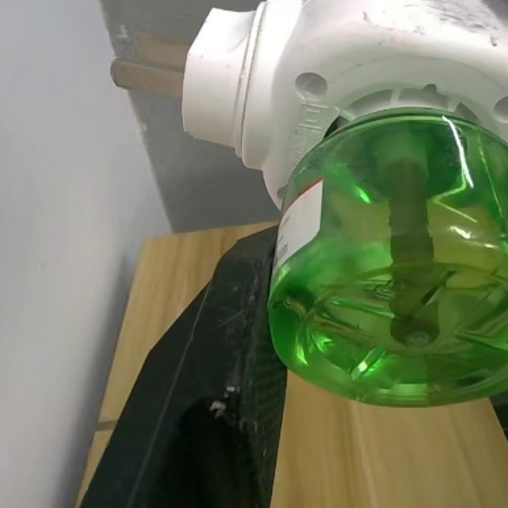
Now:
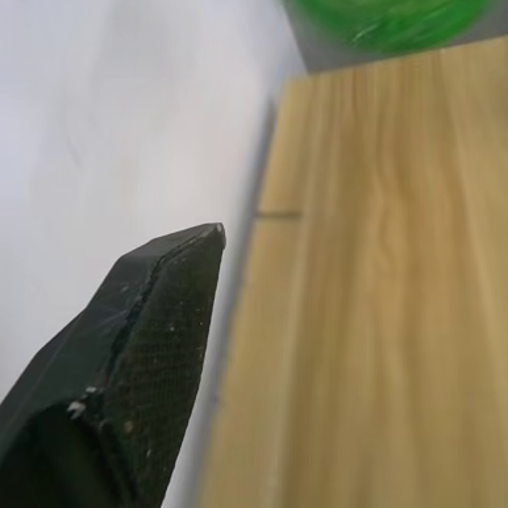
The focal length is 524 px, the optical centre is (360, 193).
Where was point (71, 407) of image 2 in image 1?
on the gripper
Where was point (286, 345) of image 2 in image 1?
out of view
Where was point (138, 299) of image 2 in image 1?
on the gripper
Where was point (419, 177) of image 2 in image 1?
hidden
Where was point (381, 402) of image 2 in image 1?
out of view
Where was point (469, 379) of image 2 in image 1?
out of view
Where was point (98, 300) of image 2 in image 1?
on the gripper
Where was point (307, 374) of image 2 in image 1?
out of view
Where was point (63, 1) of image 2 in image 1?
out of view
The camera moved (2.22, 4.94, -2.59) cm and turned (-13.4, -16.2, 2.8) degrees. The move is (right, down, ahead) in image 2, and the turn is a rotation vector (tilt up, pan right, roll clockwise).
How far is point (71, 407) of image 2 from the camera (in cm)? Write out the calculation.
Same point in image 1: it moves with the camera, so can't triangulate
Depth ≈ 5.6 cm
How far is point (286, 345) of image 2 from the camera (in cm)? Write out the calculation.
Same point in image 1: out of view, so can't triangulate
Depth ≈ 36.2 cm
